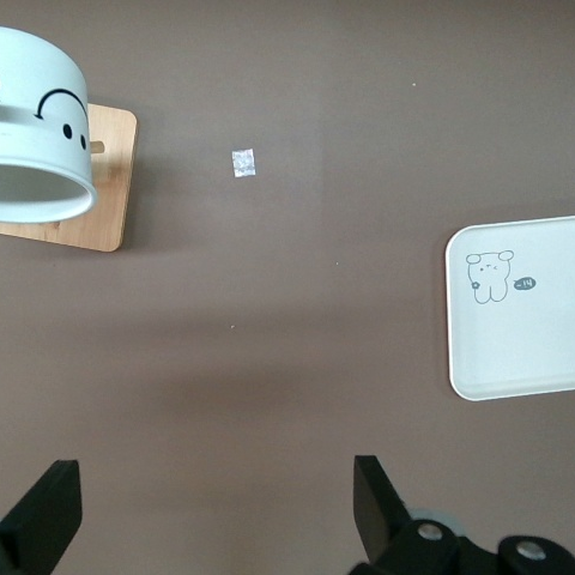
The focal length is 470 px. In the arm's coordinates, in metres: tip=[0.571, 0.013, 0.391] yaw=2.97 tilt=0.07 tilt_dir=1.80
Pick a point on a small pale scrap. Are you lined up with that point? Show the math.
Small pale scrap: pixel (243, 167)
Going straight down, the gripper lands at: (231, 292)
Gap right in the picture ≈ 0.018 m
Gap up in the picture ≈ 0.148 m
Picture right, in the arm's axes = (cos(yaw), sin(yaw)) = (cos(2.97), sin(2.97)) = (-0.985, 0.171)
Picture up, in the arm's axes = (-sin(yaw), cos(yaw)) = (-0.171, -0.985)
Move = gap right × picture right + gap up × picture up = 0.018 × (-0.985, 0.171) + 0.148 × (-0.171, -0.985) = (-0.043, -0.143) m
Target = tip + move = (0.571, 0.013) + (-0.043, -0.143) = (0.528, -0.130) m
Length of the move = √((-0.043)² + (-0.143)²) = 0.149 m
Lined up (within 0.02 m)? 0.149 ≥ 0.02, so no
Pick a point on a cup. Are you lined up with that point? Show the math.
Cup: pixel (7, 150)
Going straight down, the gripper lands at: (231, 292)
Gap right in the picture ≈ -0.112 m
Gap up in the picture ≈ 0.126 m
Picture right, in the arm's axes = (cos(yaw), sin(yaw)) = (cos(2.97), sin(2.97)) = (-0.985, 0.171)
Picture up, in the arm's axes = (-sin(yaw), cos(yaw)) = (-0.171, -0.985)
Move = gap right × picture right + gap up × picture up = -0.112 × (-0.985, 0.171) + 0.126 × (-0.171, -0.985) = (0.089, -0.143) m
Target = tip + move = (0.571, 0.013) + (0.089, -0.143) = (0.660, -0.130) m
Length of the move = √(0.089² + (-0.143)²) = 0.168 m
Lined up (within 0.02 m)? 0.168 ≥ 0.02, so no
